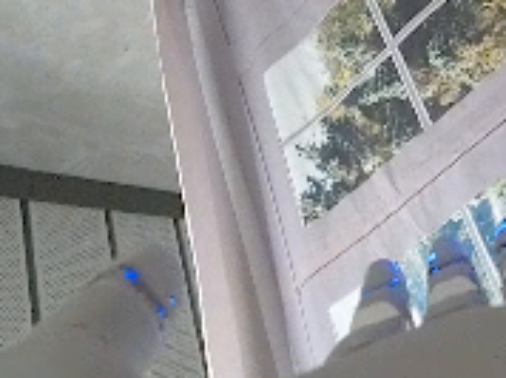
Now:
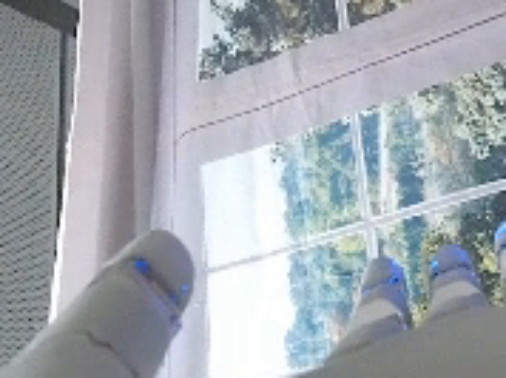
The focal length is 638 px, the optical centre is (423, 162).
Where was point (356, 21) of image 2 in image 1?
[438, 115]
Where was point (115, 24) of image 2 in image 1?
[215, 195]
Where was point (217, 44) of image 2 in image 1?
[312, 184]
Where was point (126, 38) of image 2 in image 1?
[228, 209]
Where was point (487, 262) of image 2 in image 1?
out of view
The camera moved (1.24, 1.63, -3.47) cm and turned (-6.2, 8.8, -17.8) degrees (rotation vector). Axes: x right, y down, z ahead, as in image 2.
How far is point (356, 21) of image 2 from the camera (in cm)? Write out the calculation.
Match in image 1: (438, 115)
Lens distortion: small, but non-square pixels can throw off triangulation
Estimated depth ~ 71.0 cm
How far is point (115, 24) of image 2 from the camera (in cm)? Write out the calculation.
Match in image 1: (215, 195)
Lens distortion: small, but non-square pixels can throw off triangulation
Estimated depth ~ 81.8 cm
